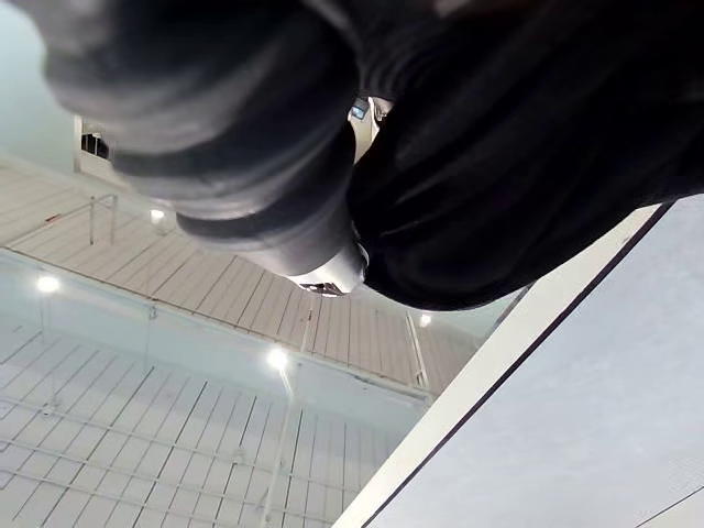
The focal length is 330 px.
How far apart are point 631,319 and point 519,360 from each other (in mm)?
147

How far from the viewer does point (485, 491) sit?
706 mm

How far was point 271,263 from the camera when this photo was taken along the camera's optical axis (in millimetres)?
64

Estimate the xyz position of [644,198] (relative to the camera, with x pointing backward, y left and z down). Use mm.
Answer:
(-88, -80, -21)

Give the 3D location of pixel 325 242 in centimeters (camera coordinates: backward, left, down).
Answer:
(-6.4, 0.3, -0.7)

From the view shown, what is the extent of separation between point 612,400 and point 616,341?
14.0 centimetres

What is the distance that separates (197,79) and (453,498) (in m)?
0.901

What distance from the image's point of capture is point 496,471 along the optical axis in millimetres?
659

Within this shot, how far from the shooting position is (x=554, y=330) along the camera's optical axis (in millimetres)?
452

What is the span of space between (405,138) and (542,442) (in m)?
0.716

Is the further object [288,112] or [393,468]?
[393,468]

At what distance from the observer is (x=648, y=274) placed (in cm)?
39.3

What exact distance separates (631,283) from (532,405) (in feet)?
0.815

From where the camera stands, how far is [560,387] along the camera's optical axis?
51.7 centimetres

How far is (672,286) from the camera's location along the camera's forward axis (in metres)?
0.402

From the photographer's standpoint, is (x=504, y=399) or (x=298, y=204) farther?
(x=504, y=399)

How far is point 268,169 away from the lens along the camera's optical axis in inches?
1.77

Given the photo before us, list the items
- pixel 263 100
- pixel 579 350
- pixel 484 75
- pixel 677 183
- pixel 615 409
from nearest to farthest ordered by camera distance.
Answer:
pixel 263 100
pixel 484 75
pixel 677 183
pixel 579 350
pixel 615 409

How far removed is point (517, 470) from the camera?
0.653 m

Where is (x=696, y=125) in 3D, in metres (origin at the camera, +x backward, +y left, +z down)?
(-0.077, -0.084, -0.036)

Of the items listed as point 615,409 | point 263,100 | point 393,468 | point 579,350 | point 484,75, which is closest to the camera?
point 263,100

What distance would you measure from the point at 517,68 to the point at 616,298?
47.9 cm
